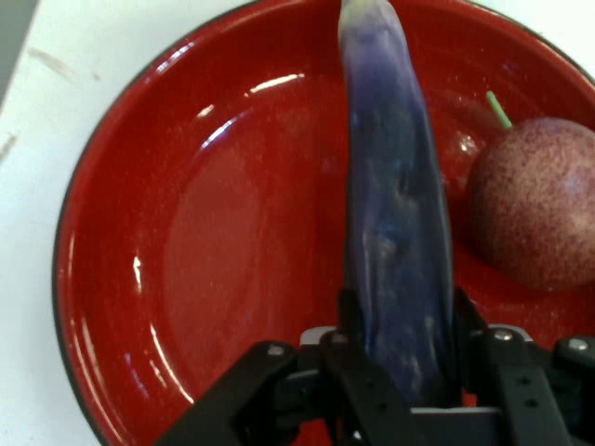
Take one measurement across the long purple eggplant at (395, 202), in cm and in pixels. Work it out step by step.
Actual span ≈ 3.0 cm
Edge pixels: (347, 206), (444, 200)
Span in the image = √((444 − 347)² + (206 − 200)²) = 97 px
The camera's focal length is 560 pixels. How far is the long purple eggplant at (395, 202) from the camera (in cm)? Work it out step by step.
Depth = focal length × actual span / span in the image = 560 × 3.0 / 97 = 17.3 cm
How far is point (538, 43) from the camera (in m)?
0.238
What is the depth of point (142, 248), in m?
0.253
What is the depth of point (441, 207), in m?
0.174
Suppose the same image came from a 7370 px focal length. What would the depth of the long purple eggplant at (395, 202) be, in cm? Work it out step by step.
Depth = focal length × actual span / span in the image = 7370 × 3.0 / 97 = 227.9 cm
